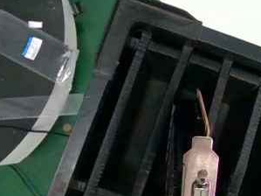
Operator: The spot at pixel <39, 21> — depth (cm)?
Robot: 91.0 centimeters.
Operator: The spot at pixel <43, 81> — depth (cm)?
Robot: 88.9 centimeters.
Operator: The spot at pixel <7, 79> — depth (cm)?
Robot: 89.1 centimeters.
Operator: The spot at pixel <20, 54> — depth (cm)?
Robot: 88.9 centimeters.
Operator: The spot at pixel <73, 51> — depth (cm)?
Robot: 89.2 centimeters.
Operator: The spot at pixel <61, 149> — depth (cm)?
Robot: 110.2 centimeters.
